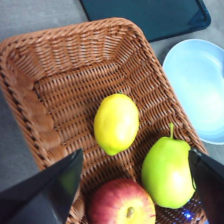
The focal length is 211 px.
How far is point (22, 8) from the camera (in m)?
0.32
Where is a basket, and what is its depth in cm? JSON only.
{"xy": [39, 88], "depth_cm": 28.8}
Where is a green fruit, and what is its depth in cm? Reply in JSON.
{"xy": [166, 170], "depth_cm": 24.7}
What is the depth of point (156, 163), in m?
0.26
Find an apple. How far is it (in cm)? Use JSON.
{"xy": [122, 204], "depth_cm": 22.4}
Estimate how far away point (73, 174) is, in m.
0.11
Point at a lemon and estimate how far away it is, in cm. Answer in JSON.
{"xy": [115, 122], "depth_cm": 25.2}
